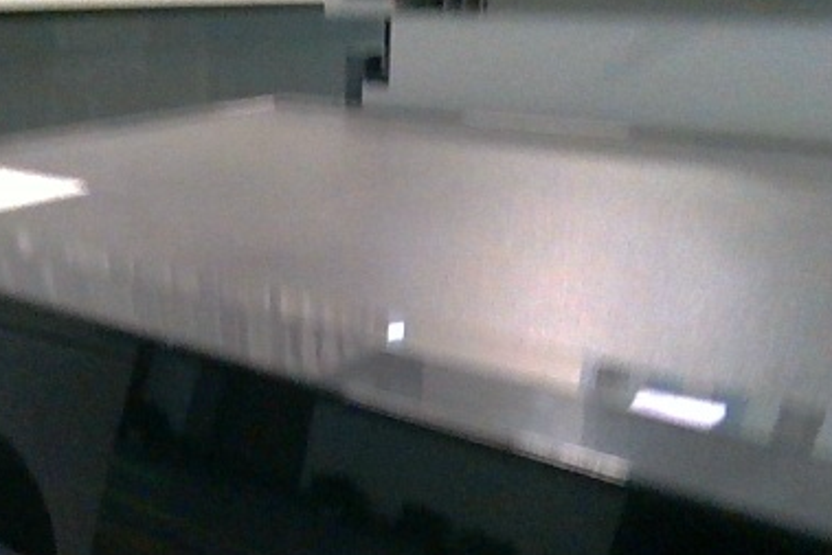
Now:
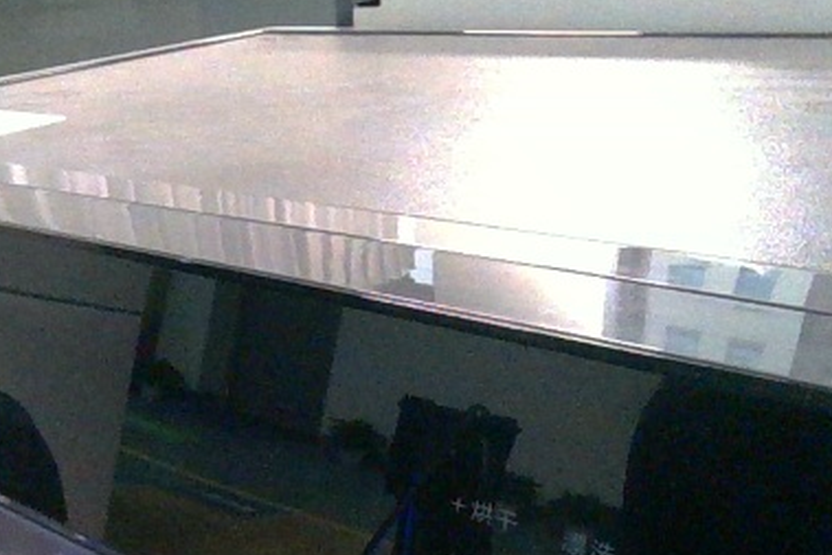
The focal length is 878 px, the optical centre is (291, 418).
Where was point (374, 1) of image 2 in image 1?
[382, 83]
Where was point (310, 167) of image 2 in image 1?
[313, 257]
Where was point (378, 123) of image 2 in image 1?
[379, 213]
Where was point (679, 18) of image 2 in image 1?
[668, 119]
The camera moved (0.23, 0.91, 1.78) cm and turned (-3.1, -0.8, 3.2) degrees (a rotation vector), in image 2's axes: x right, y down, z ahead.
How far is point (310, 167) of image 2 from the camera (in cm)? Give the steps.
In image 1: (313, 257)
Lens distortion: small
Corrected for the turn = (313, 257) rotated by (3.1, 0.8, -3.2) degrees = (315, 206)
Shift in y = 206 − 167 = 39 px
Pixels from centre = 206 − 418 = -212 px
Depth = (focal length × move down − pixels from centre × move ahead) ÷ shift = (878 × 0.91 − (-212) × 1.78) ÷ 39 = (798.98 − (-377.36)) ÷ 39 = 1176.34 ÷ 39 = 30.2 cm
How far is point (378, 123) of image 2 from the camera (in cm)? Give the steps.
In image 1: (379, 213)
Lens distortion: small
Corrected for the turn = (379, 213) rotated by (3.1, 0.8, -3.2) degrees = (380, 157)
Shift in y = 157 − 123 = 34 px
Pixels from centre = 157 − 418 = -261 px
Depth = (focal length × move down − pixels from centre × move ahead) ÷ shift = (878 × 0.91 − (-261) × 1.78) ÷ 34 = (798.98 − (-464.58)) ÷ 34 = 1263.56 ÷ 34 = 37.2 cm
